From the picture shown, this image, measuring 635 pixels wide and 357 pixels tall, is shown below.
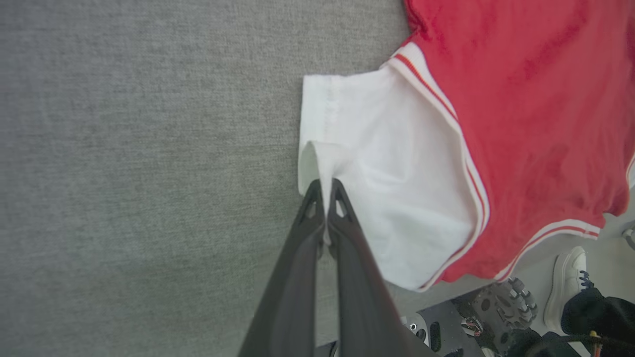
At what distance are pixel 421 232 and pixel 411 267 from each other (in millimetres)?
27

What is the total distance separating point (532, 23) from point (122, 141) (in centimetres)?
26.0

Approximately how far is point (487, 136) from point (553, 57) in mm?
88

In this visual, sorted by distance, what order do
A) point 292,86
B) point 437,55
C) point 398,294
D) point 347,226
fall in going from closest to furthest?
1. point 347,226
2. point 292,86
3. point 437,55
4. point 398,294

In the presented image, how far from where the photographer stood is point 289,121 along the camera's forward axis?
0.392ft

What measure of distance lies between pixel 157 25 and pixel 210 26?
2.1 centimetres

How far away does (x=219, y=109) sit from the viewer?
0.109 metres

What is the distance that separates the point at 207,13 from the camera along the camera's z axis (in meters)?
0.104

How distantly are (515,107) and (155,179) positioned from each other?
0.226 m

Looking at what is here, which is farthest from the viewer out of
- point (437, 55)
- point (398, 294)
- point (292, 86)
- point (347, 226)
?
point (398, 294)

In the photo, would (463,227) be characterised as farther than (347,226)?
Yes

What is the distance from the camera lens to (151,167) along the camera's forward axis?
103 mm

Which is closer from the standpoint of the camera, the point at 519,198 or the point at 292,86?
the point at 292,86

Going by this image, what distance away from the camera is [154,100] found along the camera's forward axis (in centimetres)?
10.1

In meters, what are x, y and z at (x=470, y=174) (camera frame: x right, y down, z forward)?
(0.082, 0.002, 0.127)

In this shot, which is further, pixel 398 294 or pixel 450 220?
pixel 398 294

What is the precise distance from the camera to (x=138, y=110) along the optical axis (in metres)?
0.100

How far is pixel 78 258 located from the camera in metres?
0.099

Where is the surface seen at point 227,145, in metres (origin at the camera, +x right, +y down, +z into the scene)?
(-0.041, -0.012, 0.112)

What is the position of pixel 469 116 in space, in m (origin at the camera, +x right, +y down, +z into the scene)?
(0.101, -0.036, 0.157)

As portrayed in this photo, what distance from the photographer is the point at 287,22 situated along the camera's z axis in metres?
0.114

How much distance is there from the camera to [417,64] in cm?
12.0
